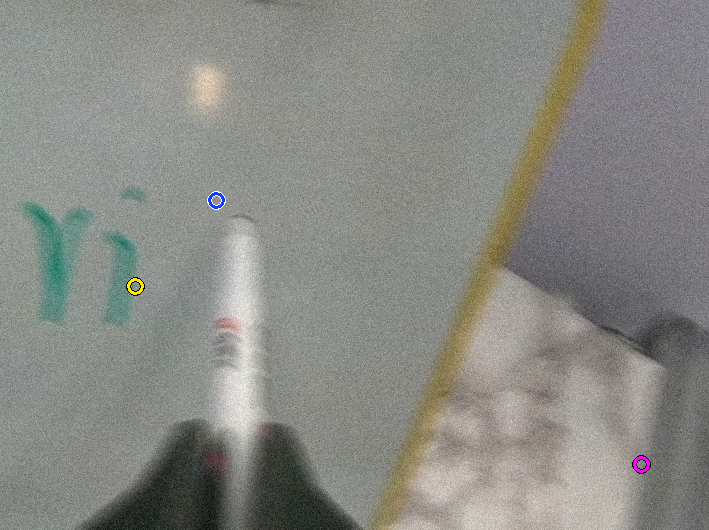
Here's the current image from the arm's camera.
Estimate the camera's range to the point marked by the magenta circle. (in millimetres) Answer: 507 mm
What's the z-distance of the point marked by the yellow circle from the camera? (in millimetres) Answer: 217 mm
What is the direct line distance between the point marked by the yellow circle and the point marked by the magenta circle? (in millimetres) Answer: 404 mm
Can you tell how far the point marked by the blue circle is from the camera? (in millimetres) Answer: 217 mm
